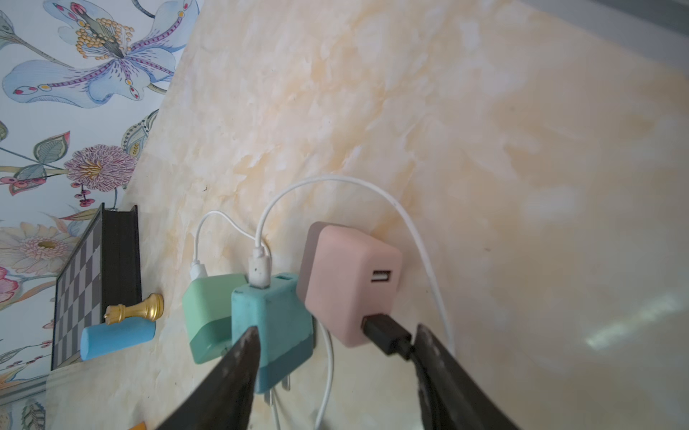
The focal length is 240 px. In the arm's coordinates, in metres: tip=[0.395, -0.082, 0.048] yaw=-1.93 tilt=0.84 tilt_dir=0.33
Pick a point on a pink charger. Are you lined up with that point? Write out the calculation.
Pink charger: pixel (351, 283)
Going straight down, the gripper lands at: (341, 341)
Error right in the picture ≈ 0.005 m
Error up in the picture ≈ 0.021 m
Picture right, in the arm's axes = (cos(yaw), sin(yaw)) = (cos(-1.93), sin(-1.93)) = (-0.352, -0.936)
Picture up, in the arm's axes = (-sin(yaw), cos(yaw)) = (0.936, -0.352)
Move = error right · picture right + error up · picture up = 0.005 · (-0.352, -0.936) + 0.021 · (0.936, -0.352) = (0.018, -0.012) m
Target = tip + move = (0.395, -0.082) + (0.018, -0.012) = (0.413, -0.094) m
Distance to move = √(0.018² + (-0.012)²) = 0.022 m
Lined up (within 0.02 m)? 0.022 ≥ 0.02, so no
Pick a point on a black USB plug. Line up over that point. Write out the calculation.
Black USB plug: pixel (386, 331)
Going straight down, the gripper lands at: (341, 341)
Error right in the picture ≈ 0.019 m
Error up in the picture ≈ 0.007 m
Picture right, in the arm's axes = (cos(yaw), sin(yaw)) = (cos(-1.93), sin(-1.93)) = (-0.352, -0.936)
Picture up, in the arm's axes = (-sin(yaw), cos(yaw)) = (0.936, -0.352)
Move = error right · picture right + error up · picture up = 0.019 · (-0.352, -0.936) + 0.007 · (0.936, -0.352) = (0.000, -0.020) m
Target = tip + move = (0.395, -0.082) + (0.000, -0.020) = (0.395, -0.102) m
Distance to move = √(0.000² + (-0.020)²) = 0.02000 m
Lined up already (within 0.02 m)? 0.02000 ≥ 0.02, so no
